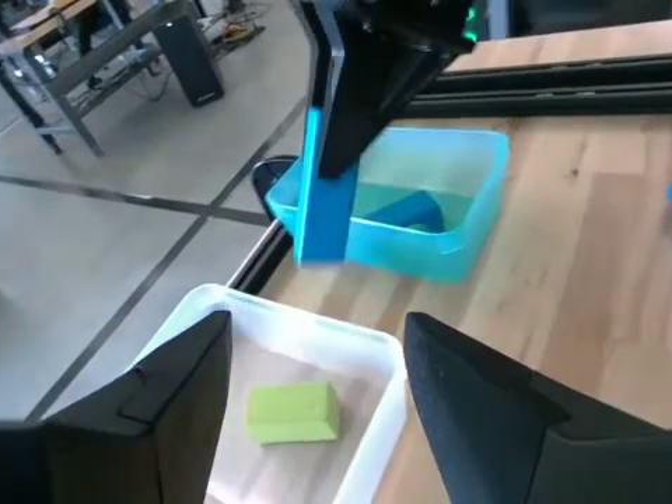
[request] If a photographer sorted just the yellow-green block at pixel (293, 412) and the blue bar block at pixel (325, 189) into near and far layers, would the yellow-green block at pixel (293, 412) go in the background or the foreground?
[reply] the background
[request] If an ultrasonic sensor beside the lens pinged both, which echo would return last: the blue bar block at pixel (325, 189) or the yellow-green block at pixel (293, 412)?
[reply] the yellow-green block
[request] If y coordinates were measured upward from the bottom edge of the photo, which of the blue bar block at pixel (325, 189) or the yellow-green block at pixel (293, 412) would have the larger y?
[reply] the blue bar block
